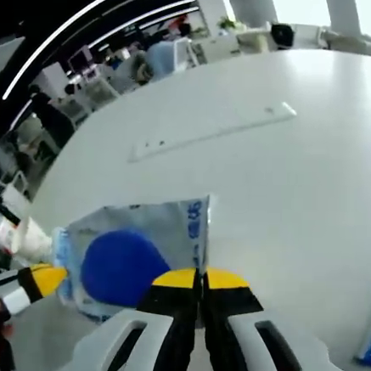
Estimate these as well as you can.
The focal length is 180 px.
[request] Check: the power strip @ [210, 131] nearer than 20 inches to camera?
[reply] Yes
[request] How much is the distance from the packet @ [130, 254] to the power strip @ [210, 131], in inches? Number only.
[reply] 9
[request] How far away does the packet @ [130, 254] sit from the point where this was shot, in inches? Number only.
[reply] 6
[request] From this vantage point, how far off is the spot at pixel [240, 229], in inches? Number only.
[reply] 6
